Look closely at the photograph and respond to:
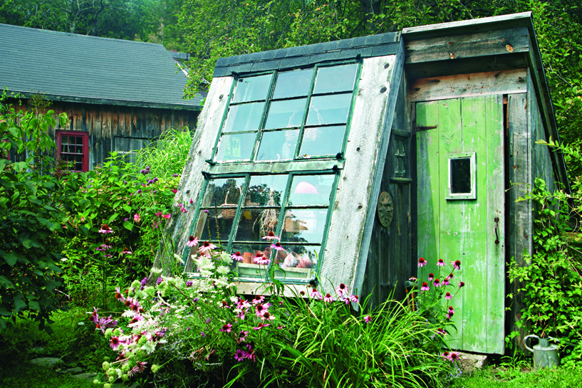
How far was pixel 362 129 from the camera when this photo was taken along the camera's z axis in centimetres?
445

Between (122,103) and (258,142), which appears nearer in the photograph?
(258,142)

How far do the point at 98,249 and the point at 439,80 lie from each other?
3.88 metres

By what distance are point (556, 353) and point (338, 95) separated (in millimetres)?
2935

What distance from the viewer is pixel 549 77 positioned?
904 cm

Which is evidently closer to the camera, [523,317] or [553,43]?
[523,317]

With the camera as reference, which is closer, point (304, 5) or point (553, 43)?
point (553, 43)

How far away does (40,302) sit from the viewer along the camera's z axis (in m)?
3.62

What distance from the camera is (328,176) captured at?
4408 millimetres

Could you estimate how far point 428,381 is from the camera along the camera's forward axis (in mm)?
3656

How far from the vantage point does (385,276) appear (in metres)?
4.42

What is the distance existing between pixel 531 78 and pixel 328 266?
8.70 ft

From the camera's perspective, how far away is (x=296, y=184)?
450 centimetres

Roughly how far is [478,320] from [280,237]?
2.00 meters

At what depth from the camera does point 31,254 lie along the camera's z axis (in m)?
3.68

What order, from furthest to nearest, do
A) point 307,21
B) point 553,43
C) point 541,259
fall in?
point 307,21, point 553,43, point 541,259

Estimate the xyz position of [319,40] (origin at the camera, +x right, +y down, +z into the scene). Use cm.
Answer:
(69, -372, 1220)

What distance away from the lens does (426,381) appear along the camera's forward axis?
3.67m

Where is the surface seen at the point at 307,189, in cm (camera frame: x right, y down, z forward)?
(14, -4, 445)

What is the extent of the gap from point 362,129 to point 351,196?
0.66m

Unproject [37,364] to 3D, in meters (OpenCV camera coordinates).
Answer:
(-2.06, 1.39, 4.07)

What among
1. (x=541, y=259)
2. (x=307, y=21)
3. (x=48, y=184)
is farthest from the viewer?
(x=307, y=21)

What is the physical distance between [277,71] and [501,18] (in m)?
2.16
